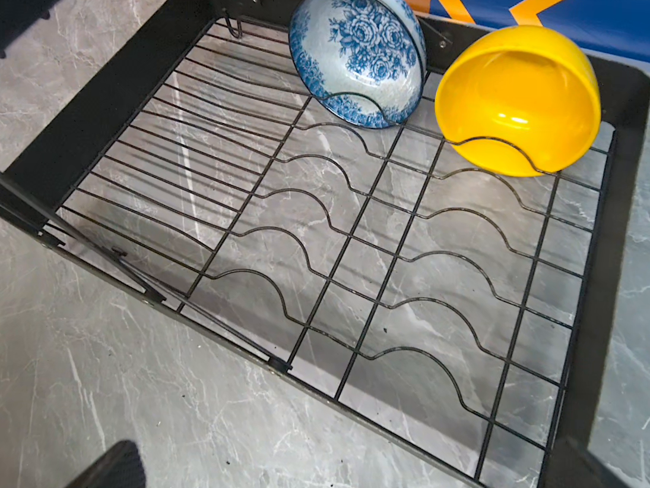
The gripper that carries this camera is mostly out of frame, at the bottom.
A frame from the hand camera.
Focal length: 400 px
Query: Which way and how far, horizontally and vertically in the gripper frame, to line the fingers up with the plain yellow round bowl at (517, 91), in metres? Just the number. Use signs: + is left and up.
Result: (-0.130, 0.040)
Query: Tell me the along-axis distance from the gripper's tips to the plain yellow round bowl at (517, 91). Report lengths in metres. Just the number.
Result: 0.253
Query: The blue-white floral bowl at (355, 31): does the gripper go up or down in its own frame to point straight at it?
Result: up
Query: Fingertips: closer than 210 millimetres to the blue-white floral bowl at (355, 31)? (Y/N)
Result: N.
